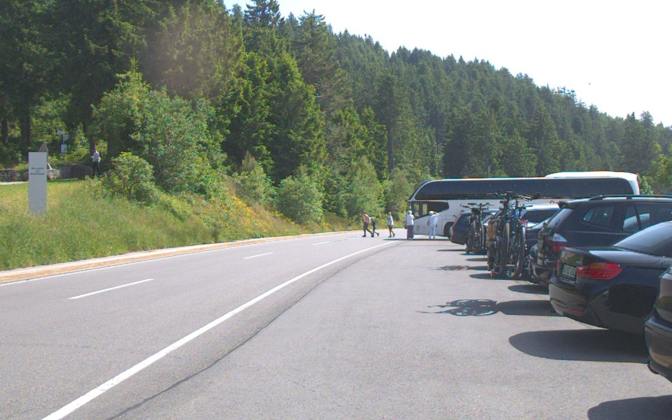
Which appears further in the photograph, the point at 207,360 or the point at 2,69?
the point at 2,69

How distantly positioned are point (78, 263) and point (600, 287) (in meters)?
19.4

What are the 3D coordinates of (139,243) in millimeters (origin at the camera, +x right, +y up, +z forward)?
(-8511, -1391, 32950)

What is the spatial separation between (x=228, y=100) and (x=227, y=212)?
672 inches

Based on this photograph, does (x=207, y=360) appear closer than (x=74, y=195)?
Yes

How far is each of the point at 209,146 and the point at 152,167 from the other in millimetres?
13246

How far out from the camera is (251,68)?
250 ft

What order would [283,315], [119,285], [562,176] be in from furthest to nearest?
1. [562,176]
2. [119,285]
3. [283,315]

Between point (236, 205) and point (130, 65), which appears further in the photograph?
point (236, 205)

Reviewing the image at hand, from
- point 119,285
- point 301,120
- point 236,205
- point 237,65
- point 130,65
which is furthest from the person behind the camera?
point 301,120

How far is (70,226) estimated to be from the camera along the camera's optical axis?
27.8m

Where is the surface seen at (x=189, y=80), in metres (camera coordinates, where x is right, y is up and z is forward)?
(-10.04, 8.48, 52.12)

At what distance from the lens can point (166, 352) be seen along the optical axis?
8.17 m

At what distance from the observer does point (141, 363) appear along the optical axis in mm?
7579

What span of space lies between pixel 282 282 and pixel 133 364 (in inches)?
336

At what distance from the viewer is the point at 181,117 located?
44320mm

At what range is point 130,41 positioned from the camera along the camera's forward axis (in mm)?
49301

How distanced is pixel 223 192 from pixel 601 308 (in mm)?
46351

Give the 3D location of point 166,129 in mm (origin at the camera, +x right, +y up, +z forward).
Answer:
(-9406, 4270, 42168)

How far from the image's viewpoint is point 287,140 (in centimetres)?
7369

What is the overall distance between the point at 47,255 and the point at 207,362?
1937 cm

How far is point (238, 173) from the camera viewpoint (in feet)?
202

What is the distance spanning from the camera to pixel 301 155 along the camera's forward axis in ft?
232
